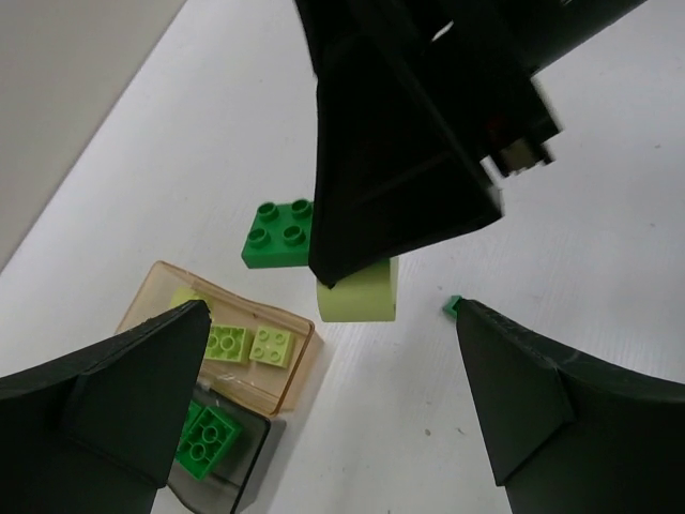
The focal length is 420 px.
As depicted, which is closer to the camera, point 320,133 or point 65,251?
point 320,133

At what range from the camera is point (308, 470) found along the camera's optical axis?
359mm

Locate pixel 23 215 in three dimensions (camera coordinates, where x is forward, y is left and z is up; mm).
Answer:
(467, 364, 53)

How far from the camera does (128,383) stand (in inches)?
3.85

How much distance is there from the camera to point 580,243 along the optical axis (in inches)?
15.60

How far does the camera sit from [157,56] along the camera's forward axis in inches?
21.46

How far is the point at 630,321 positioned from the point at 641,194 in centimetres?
13.0

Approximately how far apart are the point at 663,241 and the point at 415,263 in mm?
230

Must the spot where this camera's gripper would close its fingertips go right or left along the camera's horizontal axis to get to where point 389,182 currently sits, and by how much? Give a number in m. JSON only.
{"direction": "right", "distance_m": 0.020}

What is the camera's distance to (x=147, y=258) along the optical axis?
447 millimetres

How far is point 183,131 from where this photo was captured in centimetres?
49.8

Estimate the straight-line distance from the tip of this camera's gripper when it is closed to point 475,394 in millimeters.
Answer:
56

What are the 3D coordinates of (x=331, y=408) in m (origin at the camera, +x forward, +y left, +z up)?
(0.374, 0.013, -0.130)

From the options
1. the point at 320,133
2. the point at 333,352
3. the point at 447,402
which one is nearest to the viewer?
the point at 320,133

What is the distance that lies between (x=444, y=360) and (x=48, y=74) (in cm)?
50.1

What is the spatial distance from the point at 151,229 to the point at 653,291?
19.76 inches

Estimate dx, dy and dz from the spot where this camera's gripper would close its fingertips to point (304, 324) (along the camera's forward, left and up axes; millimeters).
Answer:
(198, 28, -35)

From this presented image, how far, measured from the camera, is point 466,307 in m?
0.141

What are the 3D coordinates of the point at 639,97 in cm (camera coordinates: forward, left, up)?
(43.9, -31.2, 17.5)

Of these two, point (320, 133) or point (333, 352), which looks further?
point (333, 352)

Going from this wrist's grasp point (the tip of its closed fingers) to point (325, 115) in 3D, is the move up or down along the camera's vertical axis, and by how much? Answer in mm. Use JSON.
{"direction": "up", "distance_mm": 61}

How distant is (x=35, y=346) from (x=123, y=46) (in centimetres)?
36.4

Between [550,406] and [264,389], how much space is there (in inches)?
13.23

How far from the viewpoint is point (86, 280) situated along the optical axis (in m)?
0.447

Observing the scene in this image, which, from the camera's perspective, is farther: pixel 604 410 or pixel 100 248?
pixel 100 248

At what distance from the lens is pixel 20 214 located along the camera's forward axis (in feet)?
1.522

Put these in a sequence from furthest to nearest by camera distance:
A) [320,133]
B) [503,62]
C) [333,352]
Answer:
[333,352]
[320,133]
[503,62]
